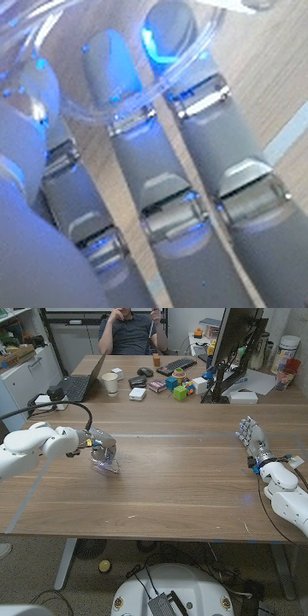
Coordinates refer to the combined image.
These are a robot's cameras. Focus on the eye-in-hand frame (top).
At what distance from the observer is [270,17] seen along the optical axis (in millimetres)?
220

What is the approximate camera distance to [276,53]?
236mm

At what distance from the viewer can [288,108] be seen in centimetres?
26.8

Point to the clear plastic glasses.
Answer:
(53, 8)

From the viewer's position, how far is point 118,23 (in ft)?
0.56

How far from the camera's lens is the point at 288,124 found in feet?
0.91

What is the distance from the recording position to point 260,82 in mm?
242

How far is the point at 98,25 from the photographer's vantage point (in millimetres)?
164

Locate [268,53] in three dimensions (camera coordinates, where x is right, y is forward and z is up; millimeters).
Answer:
(47, 233, 39)

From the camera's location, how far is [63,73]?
0.543 ft
